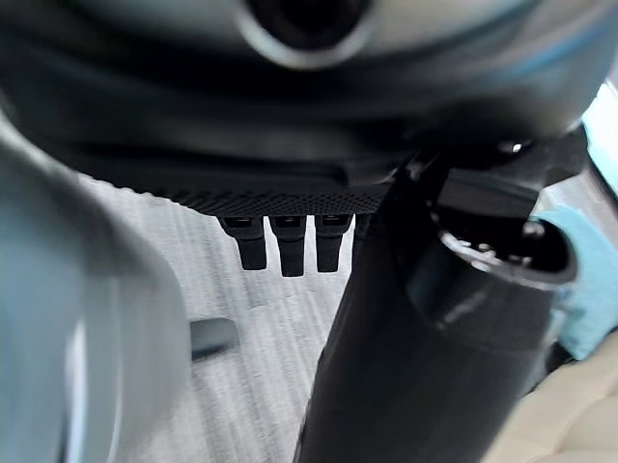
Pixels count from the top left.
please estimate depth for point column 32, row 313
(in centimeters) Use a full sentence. The z-distance from the camera to point column 32, row 313 is 11.9 centimeters.
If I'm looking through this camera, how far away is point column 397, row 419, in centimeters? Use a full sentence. Point column 397, row 419 appears at a camera distance of 6.9 centimeters.
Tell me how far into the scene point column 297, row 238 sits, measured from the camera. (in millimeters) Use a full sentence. Point column 297, row 238 sits 154 millimeters from the camera.
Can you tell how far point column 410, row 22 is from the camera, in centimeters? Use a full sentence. The camera sees point column 410, row 22 at a depth of 4.1 centimeters.
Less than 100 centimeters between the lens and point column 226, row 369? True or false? True.
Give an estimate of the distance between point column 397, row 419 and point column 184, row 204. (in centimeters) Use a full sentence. Point column 397, row 419 and point column 184, row 204 sit about 7.7 centimeters from each other.
